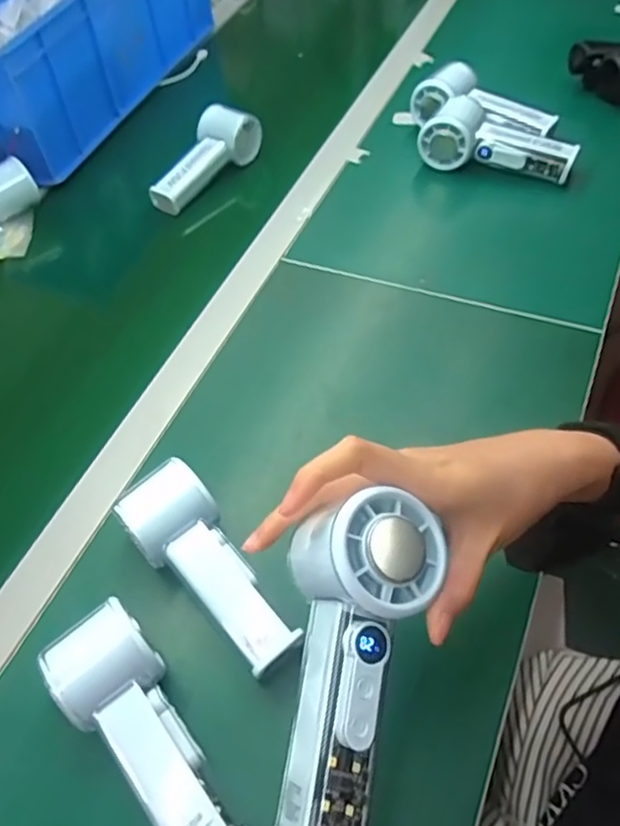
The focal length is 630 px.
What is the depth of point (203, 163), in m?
0.700
